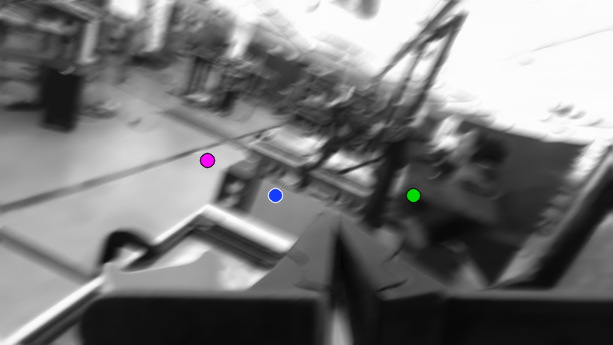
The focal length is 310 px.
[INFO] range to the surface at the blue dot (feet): 5.6
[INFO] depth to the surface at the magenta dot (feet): 12.1
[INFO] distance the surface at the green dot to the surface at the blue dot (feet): 4.3
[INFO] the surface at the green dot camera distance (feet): 1.5
